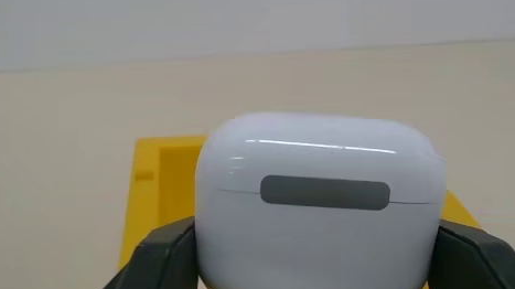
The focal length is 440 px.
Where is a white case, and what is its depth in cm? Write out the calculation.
Location: (318, 212)
Edges: (195, 209), (437, 222)
Apparent span = √((437 - 195)² + (222 - 209)²) = 242 px
Actual span ≈ 4.9 cm
Depth = focal length × actual span / apparent span = 440 × 4.9 / 242 = 8.9 cm
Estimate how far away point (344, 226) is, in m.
0.09
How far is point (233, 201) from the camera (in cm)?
8.6
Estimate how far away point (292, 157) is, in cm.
8.4
